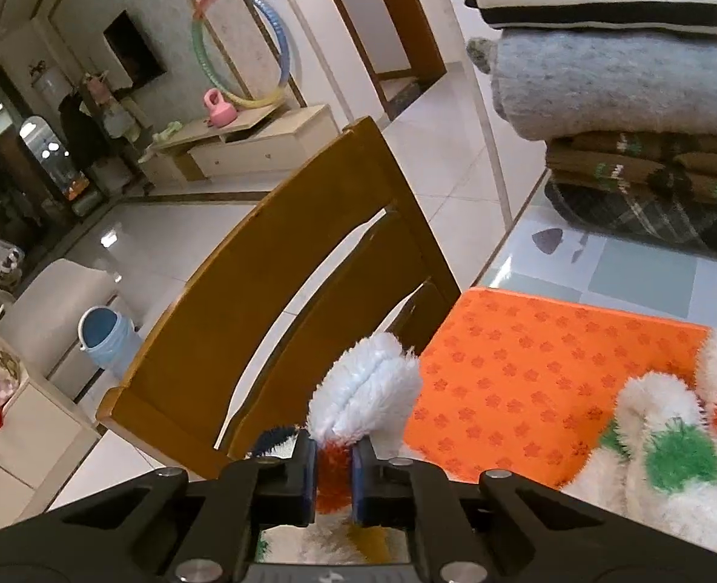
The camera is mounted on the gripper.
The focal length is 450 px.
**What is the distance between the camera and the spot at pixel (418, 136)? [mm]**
2525 millimetres

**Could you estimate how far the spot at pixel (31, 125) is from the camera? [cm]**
358.9 centimetres

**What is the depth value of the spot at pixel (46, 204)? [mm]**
3859 millimetres

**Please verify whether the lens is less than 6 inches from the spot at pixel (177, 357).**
Nope

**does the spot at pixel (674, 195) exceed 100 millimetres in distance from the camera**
Yep

